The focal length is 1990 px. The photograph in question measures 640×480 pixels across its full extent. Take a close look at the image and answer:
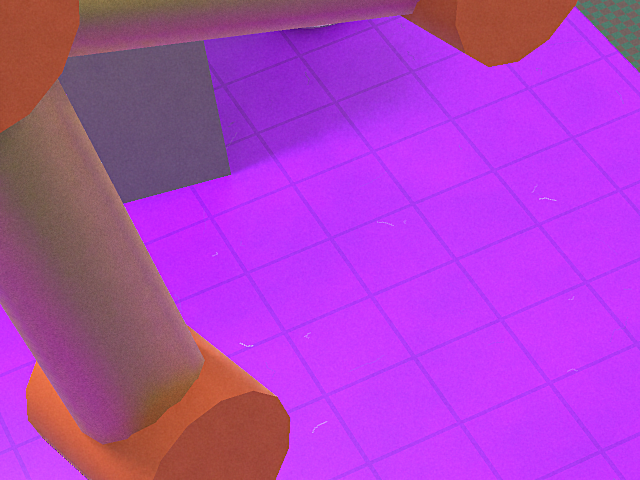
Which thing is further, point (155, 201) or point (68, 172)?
point (155, 201)

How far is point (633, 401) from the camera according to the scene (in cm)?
106.9

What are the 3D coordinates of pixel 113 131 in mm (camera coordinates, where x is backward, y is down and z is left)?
(-1188, -65, 123)

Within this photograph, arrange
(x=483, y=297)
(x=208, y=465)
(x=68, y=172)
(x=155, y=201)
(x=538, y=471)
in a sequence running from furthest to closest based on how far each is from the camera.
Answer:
(x=155, y=201)
(x=483, y=297)
(x=538, y=471)
(x=208, y=465)
(x=68, y=172)

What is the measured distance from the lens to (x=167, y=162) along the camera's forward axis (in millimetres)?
1215

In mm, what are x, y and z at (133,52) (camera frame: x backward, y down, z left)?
(-1153, -109, 108)

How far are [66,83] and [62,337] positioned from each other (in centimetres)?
38.7

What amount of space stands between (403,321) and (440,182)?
115 millimetres

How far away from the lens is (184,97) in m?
1.185

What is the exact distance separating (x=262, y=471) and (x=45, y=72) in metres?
0.272

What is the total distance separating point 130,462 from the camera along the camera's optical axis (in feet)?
2.789

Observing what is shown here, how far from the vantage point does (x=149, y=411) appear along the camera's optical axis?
84.0 centimetres

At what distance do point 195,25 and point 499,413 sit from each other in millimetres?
409

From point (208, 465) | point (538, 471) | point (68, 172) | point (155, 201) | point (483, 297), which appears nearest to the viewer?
point (68, 172)

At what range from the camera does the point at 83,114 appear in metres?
1.174

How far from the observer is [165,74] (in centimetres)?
117.0

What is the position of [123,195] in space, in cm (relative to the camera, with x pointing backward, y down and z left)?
(-122.4, -2.7, 12.1)

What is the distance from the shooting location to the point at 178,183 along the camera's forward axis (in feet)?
4.032

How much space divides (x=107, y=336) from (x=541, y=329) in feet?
1.242

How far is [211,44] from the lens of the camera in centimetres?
132.9

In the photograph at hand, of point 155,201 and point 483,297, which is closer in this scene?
point 483,297

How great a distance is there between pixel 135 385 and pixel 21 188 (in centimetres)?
13.2
